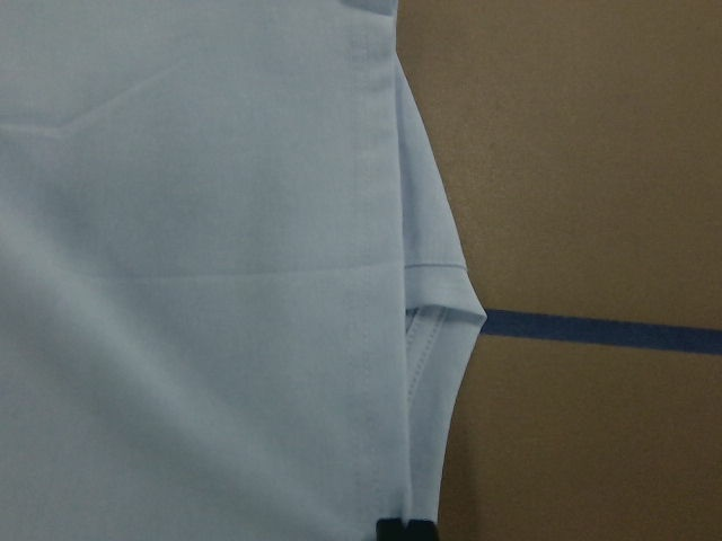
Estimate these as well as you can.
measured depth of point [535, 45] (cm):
24.9
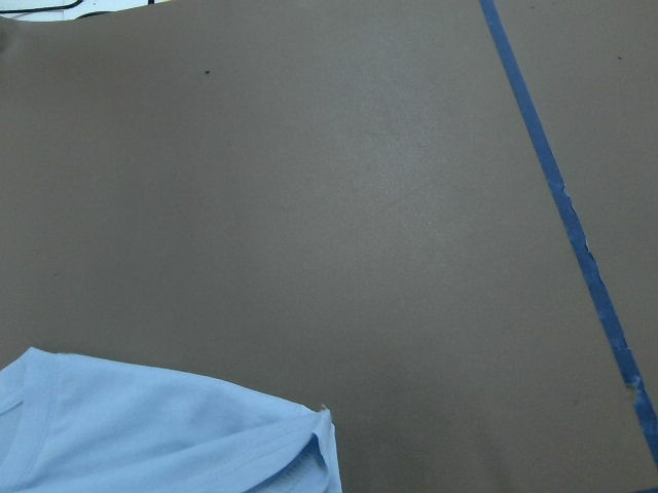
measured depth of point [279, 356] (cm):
27.9
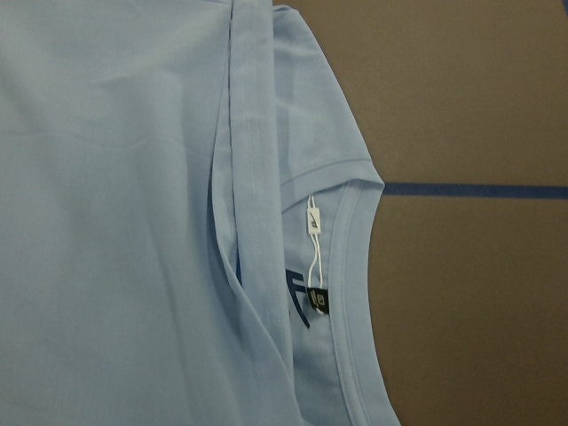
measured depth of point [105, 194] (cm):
27.4
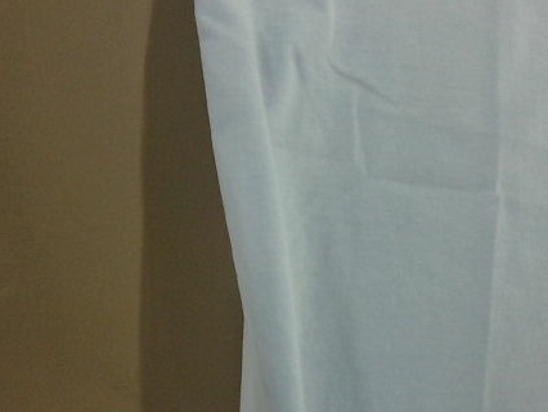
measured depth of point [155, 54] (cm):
21.3
